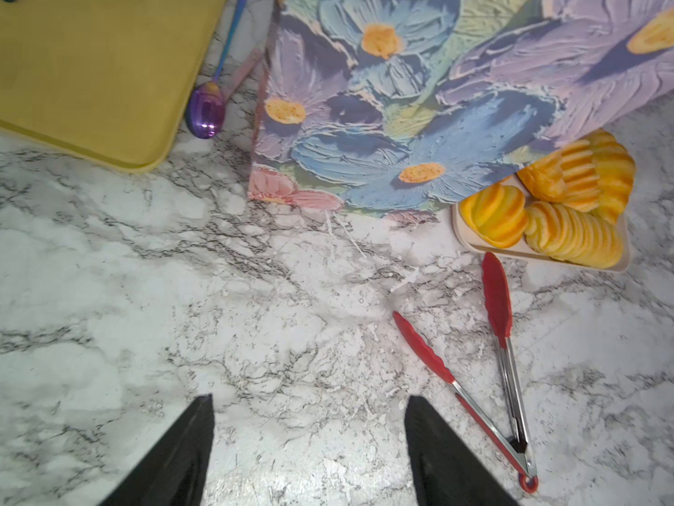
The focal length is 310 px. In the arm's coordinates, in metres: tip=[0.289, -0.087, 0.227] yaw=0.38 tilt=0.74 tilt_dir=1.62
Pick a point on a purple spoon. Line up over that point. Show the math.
Purple spoon: pixel (205, 111)
Spot straight below the gripper: (242, 342)
Error right in the image ≈ -0.048 m
Error up in the image ≈ 0.217 m
Image right, in the arm's axes = (cos(yaw), sin(yaw)) = (cos(0.38), sin(0.38)) = (0.929, 0.371)
Image up, in the arm's axes = (-sin(yaw), cos(yaw)) = (-0.371, 0.929)
Move = error right × image right + error up × image up = -0.048 × (0.929, 0.371) + 0.217 × (-0.371, 0.929) = (-0.125, 0.184) m
New position = tip + move = (0.289, -0.087) + (-0.125, 0.184) = (0.164, 0.097) m
Length of the move = √((-0.125)² + 0.184²) = 0.222 m
Lined up already (within 0.02 m)? 0.222 ≥ 0.02, so no
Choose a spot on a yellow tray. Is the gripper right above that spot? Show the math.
Yellow tray: pixel (74, 65)
Spot straight below the gripper: (242, 342)
Error right in the image ≈ -0.174 m
Error up in the image ≈ 0.250 m
Image right, in the arm's axes = (cos(yaw), sin(yaw)) = (cos(0.38), sin(0.38)) = (0.929, 0.371)
Image up, in the arm's axes = (-sin(yaw), cos(yaw)) = (-0.371, 0.929)
Move = error right × image right + error up × image up = -0.174 × (0.929, 0.371) + 0.250 × (-0.371, 0.929) = (-0.254, 0.168) m
New position = tip + move = (0.289, -0.087) + (-0.254, 0.168) = (0.035, 0.081) m
Length of the move = √((-0.254)² + 0.168²) = 0.305 m
Lined up (within 0.02 m)? 0.305 ≥ 0.02, so no
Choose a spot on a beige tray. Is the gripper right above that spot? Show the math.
Beige tray: pixel (519, 251)
Spot straight below the gripper: (242, 342)
Error right in the image ≈ 0.357 m
Error up in the image ≈ 0.100 m
Image right, in the arm's axes = (cos(yaw), sin(yaw)) = (cos(0.38), sin(0.38)) = (0.929, 0.371)
Image up, in the arm's axes = (-sin(yaw), cos(yaw)) = (-0.371, 0.929)
Move = error right × image right + error up × image up = 0.357 × (0.929, 0.371) + 0.100 × (-0.371, 0.929) = (0.295, 0.225) m
New position = tip + move = (0.289, -0.087) + (0.295, 0.225) = (0.584, 0.138) m
Length of the move = √(0.295² + 0.225²) = 0.371 m
Lined up (within 0.02 m)? 0.371 ≥ 0.02, so no
